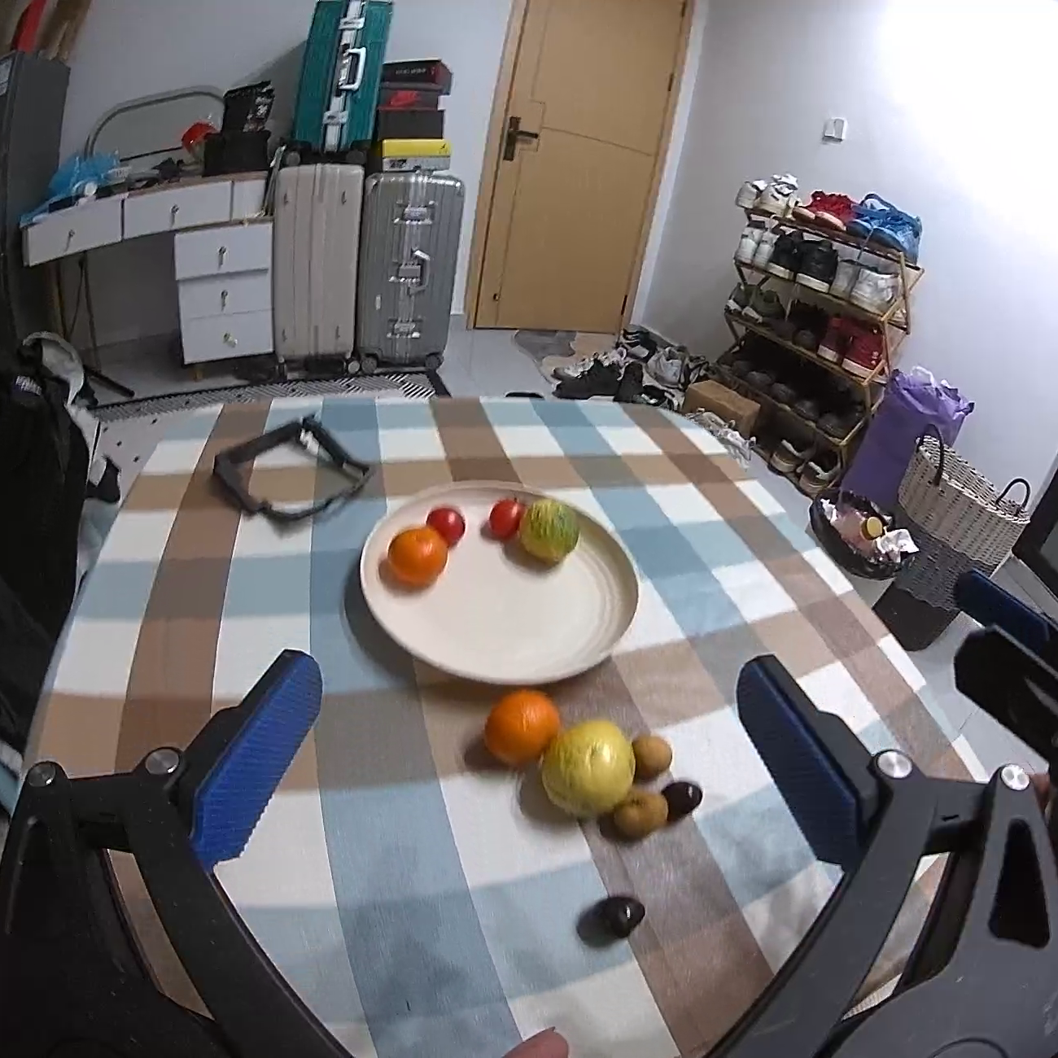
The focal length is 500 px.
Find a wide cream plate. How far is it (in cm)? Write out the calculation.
Location: (508, 618)
Edges: (378, 525), (617, 642)
Size in pixels = √((617 − 378)² + (642 − 525)²) = 266 px
Physical size ≈ 22.9 cm
Distance from the camera = focal length × physical size / size in pixels = 500 × 22.9 / 266 = 43.0 cm
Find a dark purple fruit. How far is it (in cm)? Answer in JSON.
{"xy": [684, 798], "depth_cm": 27.0}
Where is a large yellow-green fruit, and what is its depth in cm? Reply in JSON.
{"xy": [589, 766], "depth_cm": 25.9}
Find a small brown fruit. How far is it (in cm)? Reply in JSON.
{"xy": [644, 813], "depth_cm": 25.8}
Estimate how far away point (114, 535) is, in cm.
37.7
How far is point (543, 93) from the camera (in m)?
1.892
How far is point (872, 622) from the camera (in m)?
0.463
